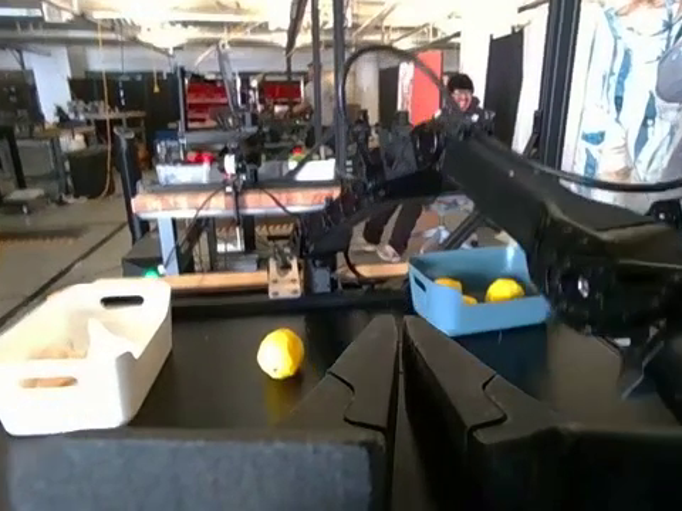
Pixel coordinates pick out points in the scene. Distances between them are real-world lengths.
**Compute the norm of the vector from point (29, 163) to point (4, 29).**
about 1.35 meters

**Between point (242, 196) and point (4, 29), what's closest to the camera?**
point (242, 196)

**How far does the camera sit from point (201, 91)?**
about 3.24 meters

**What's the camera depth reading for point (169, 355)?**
about 0.60 meters

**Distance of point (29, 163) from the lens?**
about 5.22 meters

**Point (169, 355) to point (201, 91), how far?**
about 3.03 meters

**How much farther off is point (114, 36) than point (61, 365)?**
about 4.39 meters

